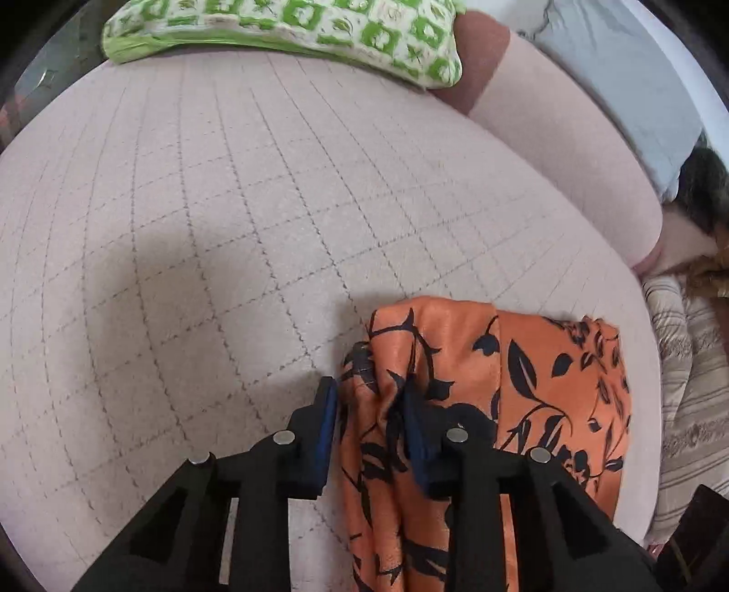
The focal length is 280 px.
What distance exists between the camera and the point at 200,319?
0.304 ft

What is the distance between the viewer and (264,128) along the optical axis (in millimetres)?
147

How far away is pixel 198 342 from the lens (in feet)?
0.293

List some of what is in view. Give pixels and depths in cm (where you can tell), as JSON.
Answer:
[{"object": "orange floral garment", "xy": [538, 378], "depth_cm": 11.3}, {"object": "striped fabric", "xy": [687, 391]}, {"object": "pinkish quilted bed cover", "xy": [218, 218], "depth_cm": 11.1}, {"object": "green-and-white checked pillow", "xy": [291, 22]}]

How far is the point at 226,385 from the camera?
8.8cm

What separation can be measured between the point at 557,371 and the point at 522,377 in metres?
0.030

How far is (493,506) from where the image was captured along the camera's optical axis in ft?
0.151

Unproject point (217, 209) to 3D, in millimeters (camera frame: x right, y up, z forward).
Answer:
(-69, 49, 112)

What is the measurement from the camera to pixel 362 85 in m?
0.234

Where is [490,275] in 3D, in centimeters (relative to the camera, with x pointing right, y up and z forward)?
(8.0, 2.5, 16.6)

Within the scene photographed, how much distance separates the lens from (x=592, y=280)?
249mm

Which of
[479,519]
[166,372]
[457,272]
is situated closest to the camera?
[479,519]

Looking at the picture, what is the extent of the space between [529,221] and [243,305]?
0.848 ft

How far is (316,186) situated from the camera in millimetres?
141

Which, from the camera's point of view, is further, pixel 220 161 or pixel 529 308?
pixel 529 308

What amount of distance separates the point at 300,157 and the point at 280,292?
3.63 inches

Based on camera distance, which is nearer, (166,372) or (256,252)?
(166,372)

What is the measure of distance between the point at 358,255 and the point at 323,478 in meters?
0.100
